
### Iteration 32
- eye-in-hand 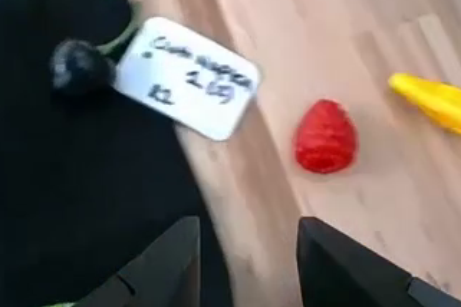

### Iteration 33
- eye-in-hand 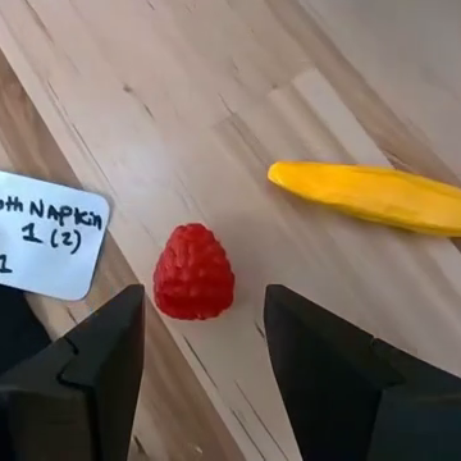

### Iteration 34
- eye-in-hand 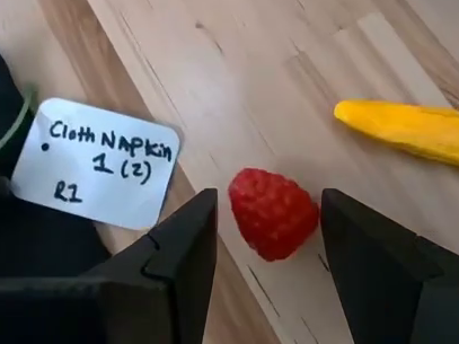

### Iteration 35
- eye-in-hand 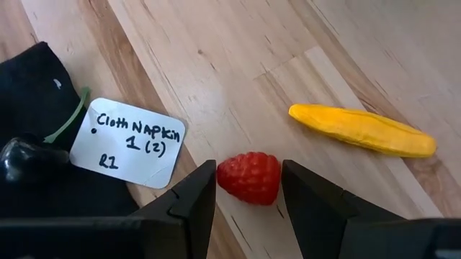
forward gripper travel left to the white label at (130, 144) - 0.008 metres
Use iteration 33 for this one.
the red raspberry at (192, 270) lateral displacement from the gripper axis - 0.005 metres to the left
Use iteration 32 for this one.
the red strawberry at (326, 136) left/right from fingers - 0.029 metres to the right
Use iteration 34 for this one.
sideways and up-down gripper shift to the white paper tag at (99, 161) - 0.057 metres to the left, 0.009 metres up
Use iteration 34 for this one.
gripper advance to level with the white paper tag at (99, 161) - 0.015 metres
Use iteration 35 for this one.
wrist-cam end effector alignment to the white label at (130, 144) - 0.060 metres to the left, 0.011 metres up
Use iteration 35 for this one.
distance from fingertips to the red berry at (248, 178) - 0.012 metres
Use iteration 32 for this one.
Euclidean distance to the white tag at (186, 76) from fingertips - 0.090 metres
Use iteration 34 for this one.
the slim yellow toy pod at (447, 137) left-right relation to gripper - right
